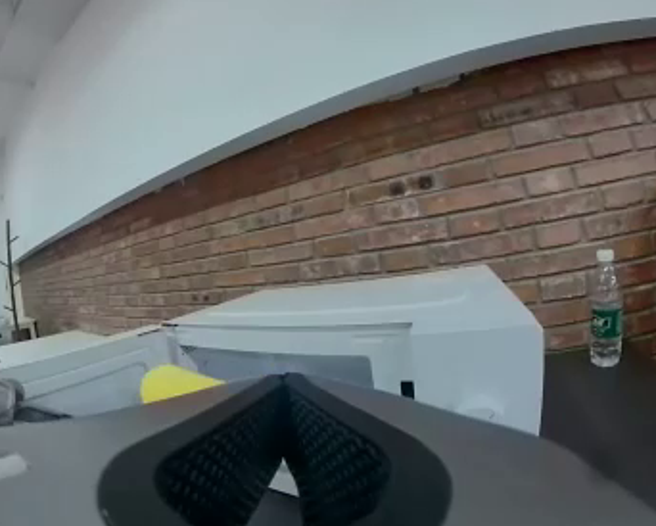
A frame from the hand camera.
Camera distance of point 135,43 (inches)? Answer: Approx. 35.1 in.
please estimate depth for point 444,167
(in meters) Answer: Approx. 0.659 m.
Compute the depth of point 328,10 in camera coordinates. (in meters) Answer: Approx. 0.577 m.
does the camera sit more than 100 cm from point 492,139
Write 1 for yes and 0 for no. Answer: 0
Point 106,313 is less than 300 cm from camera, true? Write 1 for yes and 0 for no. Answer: 1
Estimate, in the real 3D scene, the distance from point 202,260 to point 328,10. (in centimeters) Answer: Approx. 89.9 cm.
